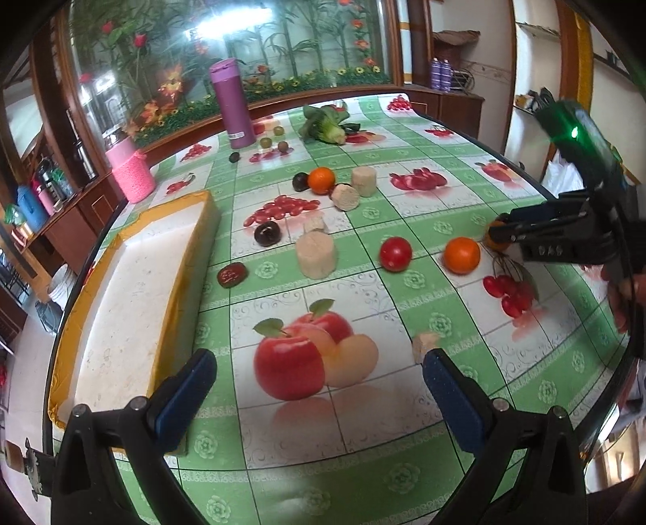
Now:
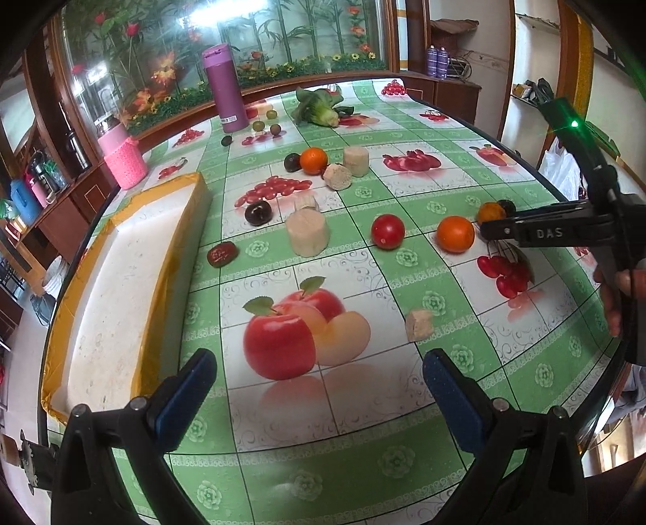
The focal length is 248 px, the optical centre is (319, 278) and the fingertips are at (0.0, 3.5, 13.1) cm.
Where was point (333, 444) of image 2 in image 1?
[341, 462]
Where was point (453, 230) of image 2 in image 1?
[459, 251]
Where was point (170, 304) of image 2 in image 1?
[181, 323]
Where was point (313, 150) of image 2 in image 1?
[321, 170]
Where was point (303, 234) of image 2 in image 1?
[311, 257]
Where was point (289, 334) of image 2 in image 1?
[298, 356]
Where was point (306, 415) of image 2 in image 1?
[315, 434]
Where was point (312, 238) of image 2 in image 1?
[320, 261]
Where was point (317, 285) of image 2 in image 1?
[326, 308]
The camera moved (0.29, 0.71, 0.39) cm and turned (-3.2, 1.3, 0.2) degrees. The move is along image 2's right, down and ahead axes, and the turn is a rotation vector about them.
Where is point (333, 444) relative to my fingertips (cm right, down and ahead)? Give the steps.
Same point in image 1: (341, 462)
Lens distortion: too large to triangulate
Depth ≈ 12.6 cm
Right of the camera ≈ 0.9 cm
Down from the camera ≈ 10.1 cm
Offset = (right, down, depth) - fingertips = (0.9, 10.1, 12.6) - (0.0, 3.5, 13.1) = (0.9, 6.6, -0.5) cm
Would the fingertips close on that exact spot? no
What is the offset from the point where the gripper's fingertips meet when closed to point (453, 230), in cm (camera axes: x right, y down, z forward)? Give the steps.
Same point in image 1: (459, 251)
Lens distortion: too large to triangulate
Depth ≈ 18.2 cm
Right of the camera ≈ 11.1 cm
Down from the camera ≈ -4.0 cm
Offset = (right, down, depth) - fingertips = (11.1, -4.0, 18.2) - (0.0, 3.5, 13.1) = (11.1, -7.5, 5.1) cm
Would the fingertips close on that exact spot? no
